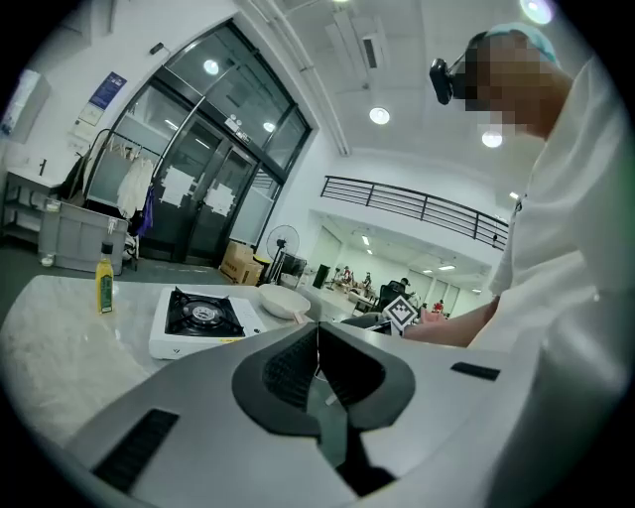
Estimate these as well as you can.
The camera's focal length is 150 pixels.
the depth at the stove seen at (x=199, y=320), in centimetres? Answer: 32.5
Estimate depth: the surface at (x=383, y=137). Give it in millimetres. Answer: 3441
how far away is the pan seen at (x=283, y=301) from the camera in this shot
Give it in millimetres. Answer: 896
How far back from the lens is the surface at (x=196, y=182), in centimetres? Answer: 199.8
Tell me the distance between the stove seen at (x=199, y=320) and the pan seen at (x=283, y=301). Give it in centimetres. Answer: 59.4
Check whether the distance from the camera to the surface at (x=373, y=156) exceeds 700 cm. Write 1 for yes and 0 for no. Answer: 0
